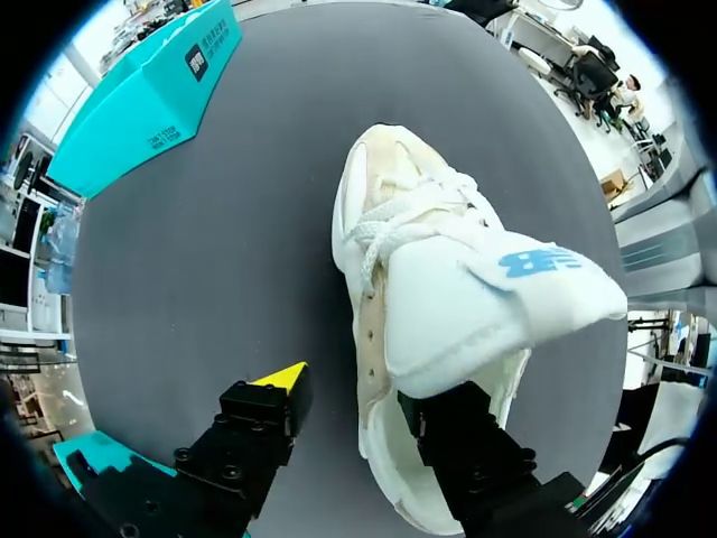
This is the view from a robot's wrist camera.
**What is the distance between the camera and the point at (x=283, y=283)?
A: 0.129 m B: 0.285 m C: 0.192 m D: 0.087 m**
C

**What's the length of the vector from the point at (x=185, y=332) to the point at (x=478, y=113)?
A: 0.431 m B: 0.127 m C: 0.234 m**
A

**Which has the lower depth value, the point at (x=185, y=332) or the point at (x=478, y=113)?
A: the point at (x=478, y=113) B: the point at (x=185, y=332)**
B

**Measured from the camera, is the point at (x=343, y=433) farther than the point at (x=366, y=91)?
A: Yes B: No**
B

**Please report the distance between the lens and the point at (x=215, y=291).
A: 0.189 m B: 0.053 m C: 0.100 m**
A

